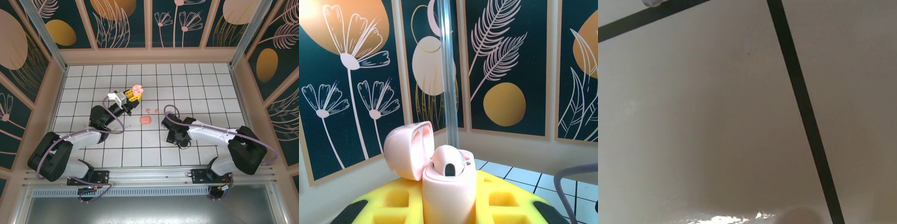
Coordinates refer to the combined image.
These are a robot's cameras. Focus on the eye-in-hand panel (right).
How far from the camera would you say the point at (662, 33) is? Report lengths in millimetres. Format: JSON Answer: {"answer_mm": 100}
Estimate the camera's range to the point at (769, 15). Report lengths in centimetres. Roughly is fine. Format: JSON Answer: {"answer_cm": 9}
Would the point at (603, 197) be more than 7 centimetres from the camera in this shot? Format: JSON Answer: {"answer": true}
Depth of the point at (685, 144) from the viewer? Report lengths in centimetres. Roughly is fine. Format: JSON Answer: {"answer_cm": 11}
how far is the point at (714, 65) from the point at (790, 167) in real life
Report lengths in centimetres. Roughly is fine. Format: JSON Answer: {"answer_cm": 4}
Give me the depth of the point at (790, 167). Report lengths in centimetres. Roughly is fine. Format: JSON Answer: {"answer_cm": 10}
